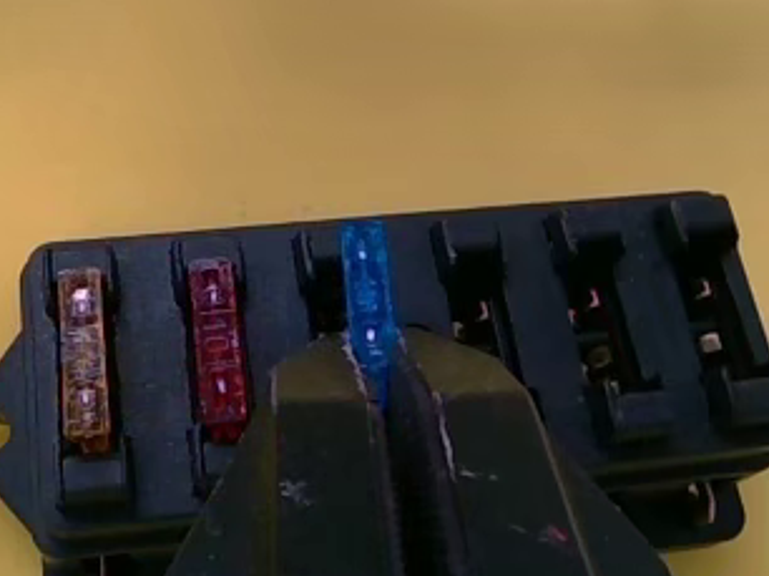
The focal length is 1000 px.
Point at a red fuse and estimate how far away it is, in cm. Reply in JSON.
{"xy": [214, 345], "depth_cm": 11.4}
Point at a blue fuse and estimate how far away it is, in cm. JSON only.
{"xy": [363, 275], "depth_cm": 9.9}
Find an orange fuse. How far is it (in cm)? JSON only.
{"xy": [86, 355], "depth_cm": 11.3}
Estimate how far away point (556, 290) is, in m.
0.12
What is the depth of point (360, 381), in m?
0.09
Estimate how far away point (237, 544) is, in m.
0.07
